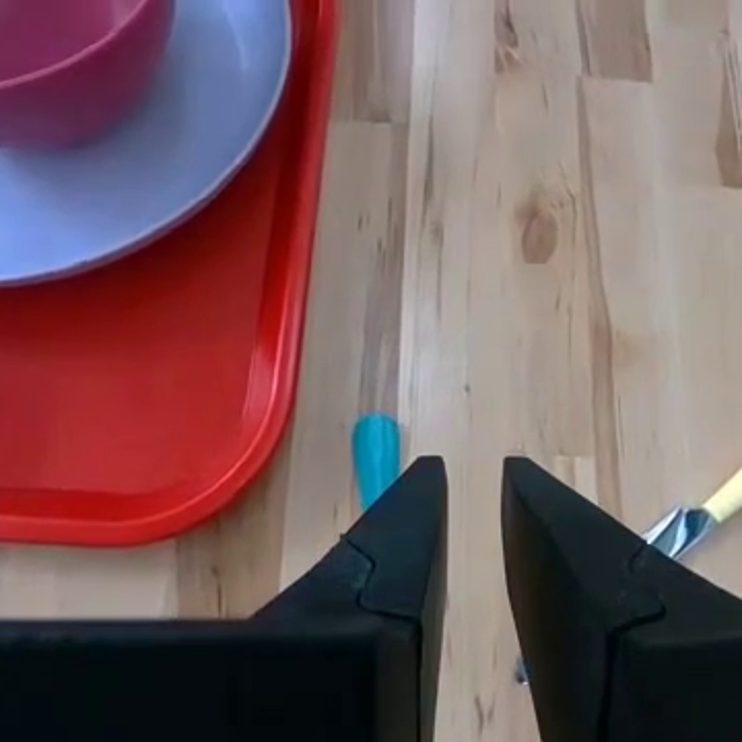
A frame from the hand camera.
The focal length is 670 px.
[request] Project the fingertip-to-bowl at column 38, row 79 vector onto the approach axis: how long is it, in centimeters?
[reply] 15.4cm.
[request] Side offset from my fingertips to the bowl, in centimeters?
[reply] Left by 14.4cm.
